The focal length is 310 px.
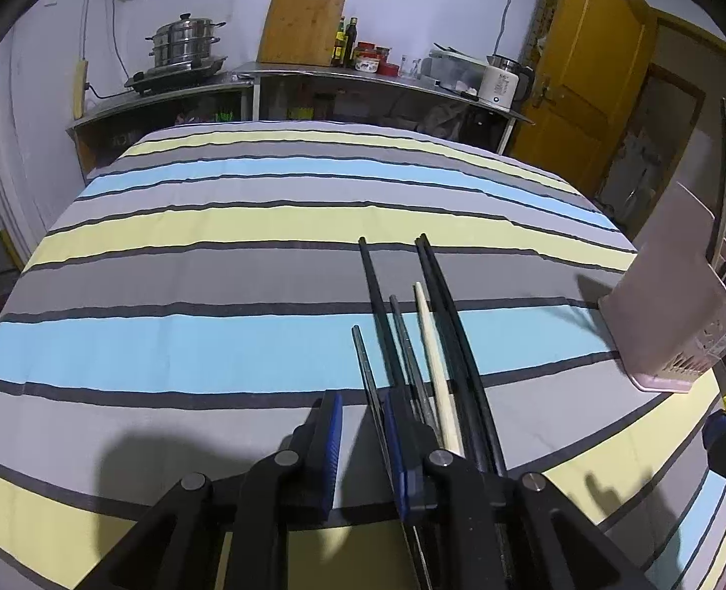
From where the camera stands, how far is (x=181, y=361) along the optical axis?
0.405ft

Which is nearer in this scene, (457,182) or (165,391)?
(165,391)

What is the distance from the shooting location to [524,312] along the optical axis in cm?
18.5

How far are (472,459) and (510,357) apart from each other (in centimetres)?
6.7

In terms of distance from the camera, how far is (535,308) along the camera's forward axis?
0.190 meters

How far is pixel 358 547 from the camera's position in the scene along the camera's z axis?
8.5 cm

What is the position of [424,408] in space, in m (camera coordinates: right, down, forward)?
(0.028, 0.050, 0.129)

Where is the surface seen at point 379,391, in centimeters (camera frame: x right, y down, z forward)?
(0.8, 4.3, 13.3)

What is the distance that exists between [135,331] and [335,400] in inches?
4.41

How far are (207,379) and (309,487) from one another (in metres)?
0.078

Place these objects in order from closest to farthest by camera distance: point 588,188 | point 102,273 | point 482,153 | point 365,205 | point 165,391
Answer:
point 165,391 < point 102,273 < point 365,205 < point 482,153 < point 588,188

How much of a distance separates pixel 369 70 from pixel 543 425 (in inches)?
54.68

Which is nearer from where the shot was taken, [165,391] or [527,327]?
[165,391]

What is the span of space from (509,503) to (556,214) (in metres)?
0.380

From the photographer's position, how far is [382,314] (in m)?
0.164

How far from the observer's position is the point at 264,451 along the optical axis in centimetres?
10.5

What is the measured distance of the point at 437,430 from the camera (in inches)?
4.85

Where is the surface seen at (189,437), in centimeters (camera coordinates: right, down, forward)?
(-7.2, 5.7, 10.1)

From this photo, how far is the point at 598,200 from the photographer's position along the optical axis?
2.583 metres

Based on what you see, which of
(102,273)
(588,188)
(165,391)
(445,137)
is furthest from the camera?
(588,188)

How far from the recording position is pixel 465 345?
15.5 cm

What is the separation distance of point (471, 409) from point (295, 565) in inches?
4.08

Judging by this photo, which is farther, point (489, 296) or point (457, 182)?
point (457, 182)
